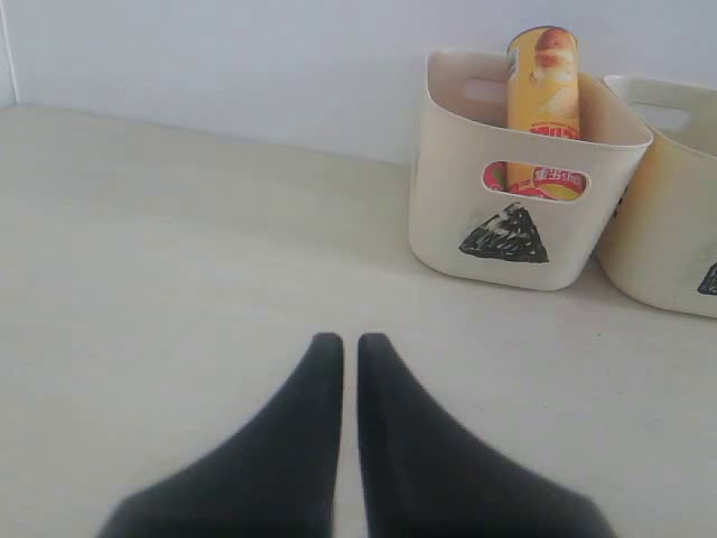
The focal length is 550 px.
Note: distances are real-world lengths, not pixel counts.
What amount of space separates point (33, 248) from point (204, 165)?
191 millimetres

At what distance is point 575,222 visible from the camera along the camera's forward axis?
14.47 inches

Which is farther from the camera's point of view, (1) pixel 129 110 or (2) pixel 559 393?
(1) pixel 129 110

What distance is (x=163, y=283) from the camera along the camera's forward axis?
1.190ft

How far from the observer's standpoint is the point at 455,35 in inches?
20.23

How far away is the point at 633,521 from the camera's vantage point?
0.260 m

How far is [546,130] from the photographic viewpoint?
41.7 centimetres

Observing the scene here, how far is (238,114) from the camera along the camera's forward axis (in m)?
0.587

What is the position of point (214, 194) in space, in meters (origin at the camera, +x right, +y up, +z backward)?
(-0.125, 0.044, -0.485)

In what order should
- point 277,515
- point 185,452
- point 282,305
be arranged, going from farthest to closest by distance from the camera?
point 282,305
point 185,452
point 277,515

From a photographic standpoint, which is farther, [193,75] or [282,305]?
[193,75]

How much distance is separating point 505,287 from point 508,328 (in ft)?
0.175

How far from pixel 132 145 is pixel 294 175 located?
16.2 centimetres

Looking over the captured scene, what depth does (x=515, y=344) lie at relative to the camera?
36.3 centimetres

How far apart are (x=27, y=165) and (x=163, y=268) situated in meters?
0.199

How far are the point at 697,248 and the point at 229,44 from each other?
440 mm

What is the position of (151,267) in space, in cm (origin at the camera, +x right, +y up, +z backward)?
(-13.9, -1.6, -37.5)

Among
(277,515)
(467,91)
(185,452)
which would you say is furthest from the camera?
(467,91)

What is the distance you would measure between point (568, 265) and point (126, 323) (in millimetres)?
298

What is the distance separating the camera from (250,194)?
49.6cm

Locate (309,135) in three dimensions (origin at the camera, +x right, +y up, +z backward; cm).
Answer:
(-5.0, 11.7, -59.2)

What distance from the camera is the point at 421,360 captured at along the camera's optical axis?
0.335 meters

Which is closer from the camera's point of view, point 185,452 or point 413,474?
point 413,474
